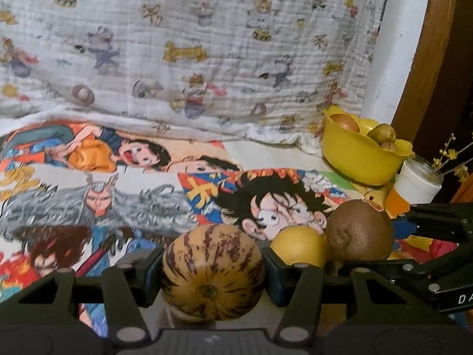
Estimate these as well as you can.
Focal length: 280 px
(1) To line the striped yellow-brown melon-like fruit seen at x=213, y=267 up horizontally with the yellow lemon seen at x=298, y=243 in the image, which way should it not slide, right or left?
Solution: left
(2) Suppose someone stood far beyond both objects, looking straight back toward the camera. Which would be nearer to them, the yellow lemon seen at x=298, y=243 or the striped yellow-brown melon-like fruit seen at x=213, y=267?
Solution: the yellow lemon
(3) If the image were rotated 90 degrees clockwise, would the striped yellow-brown melon-like fruit seen at x=213, y=267 be below or above the yellow lemon seen at x=298, y=243?
Solution: above
(4) Using a heat-style depth colormap where near is light and far is dark, would the striped yellow-brown melon-like fruit seen at x=213, y=267 or the yellow lemon seen at x=298, y=243 be the lighter patch? Answer the striped yellow-brown melon-like fruit seen at x=213, y=267 or the yellow lemon seen at x=298, y=243.
Solution: the striped yellow-brown melon-like fruit
